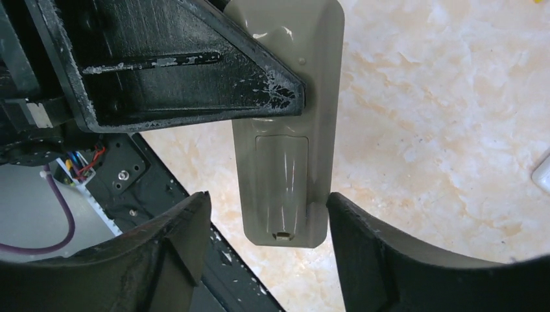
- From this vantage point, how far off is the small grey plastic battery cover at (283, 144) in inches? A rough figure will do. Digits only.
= 5
